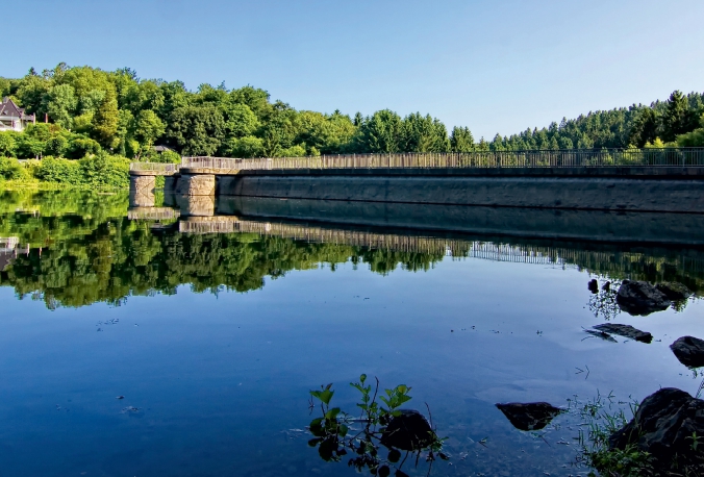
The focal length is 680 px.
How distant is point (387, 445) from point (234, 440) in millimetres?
1507

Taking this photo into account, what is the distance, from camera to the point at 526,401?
783 centimetres

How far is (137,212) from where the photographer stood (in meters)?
41.4

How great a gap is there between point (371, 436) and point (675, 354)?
532cm

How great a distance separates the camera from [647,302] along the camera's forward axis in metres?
13.1

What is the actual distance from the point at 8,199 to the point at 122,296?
4572cm

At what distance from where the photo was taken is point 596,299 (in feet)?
45.4

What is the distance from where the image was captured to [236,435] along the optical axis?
6874mm

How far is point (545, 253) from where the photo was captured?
817 inches

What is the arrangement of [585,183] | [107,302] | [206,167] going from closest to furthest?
[107,302] → [585,183] → [206,167]

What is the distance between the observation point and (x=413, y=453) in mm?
6511

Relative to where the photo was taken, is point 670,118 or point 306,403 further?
point 670,118

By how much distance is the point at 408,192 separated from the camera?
46369 millimetres

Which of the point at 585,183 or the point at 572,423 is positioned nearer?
the point at 572,423

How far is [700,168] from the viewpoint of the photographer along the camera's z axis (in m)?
32.8

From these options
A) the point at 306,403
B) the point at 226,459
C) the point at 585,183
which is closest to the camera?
the point at 226,459

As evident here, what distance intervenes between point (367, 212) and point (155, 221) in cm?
1178

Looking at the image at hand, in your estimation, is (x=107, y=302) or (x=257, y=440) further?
(x=107, y=302)

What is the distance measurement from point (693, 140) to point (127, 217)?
141 ft

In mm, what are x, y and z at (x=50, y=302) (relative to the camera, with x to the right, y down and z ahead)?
(-5782, 1228, 13300)

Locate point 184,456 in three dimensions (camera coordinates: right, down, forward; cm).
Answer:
(-156, 204, 644)

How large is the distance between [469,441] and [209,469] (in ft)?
8.19

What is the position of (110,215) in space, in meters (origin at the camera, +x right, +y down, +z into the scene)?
(-13.51, -1.32, 38.72)
